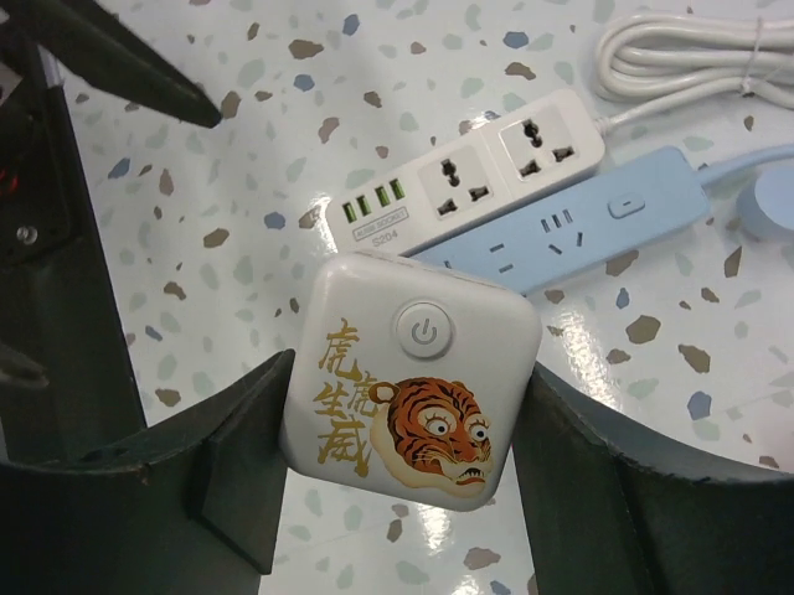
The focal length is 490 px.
> A scan reads the image's pixels row by row starting from the bottom. Which does it reach first, the white power strip at x=541, y=148 or the round power button at x=423, y=325?
The round power button
> To push the blue power strip at x=633, y=205 away from the round power button at x=423, y=325, which side of the blue power strip at x=633, y=205 does my hand go on, right or left, from the camera's view?
Left
> Drawing a vertical line through the blue power strip at x=633, y=205, how many of the round power button at x=423, y=325 and the blue power strip at x=633, y=205 lie strictly to its right in the picture: none or one?
None
> Of the statements the blue power strip at x=633, y=205 is nearer or the round power button at x=423, y=325 is nearer, regarding closeness to the lens, which one is an error?
The blue power strip is nearer
> To drag a selection box from the center of the white power strip at x=541, y=148 to the center of the round power button at x=423, y=325 in top-origin pixel coordinates, would the y displacement be negative or positive?
Positive
